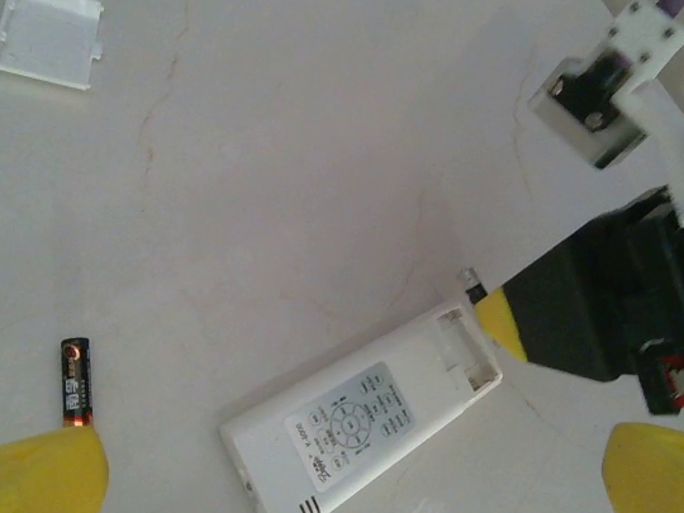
measured depth of the remote control at (357,424) = 0.23 metres.
camera range to the point at (398,437) = 0.23 metres.
the detached white battery cover at (47,48) camera depth = 0.25 metres.
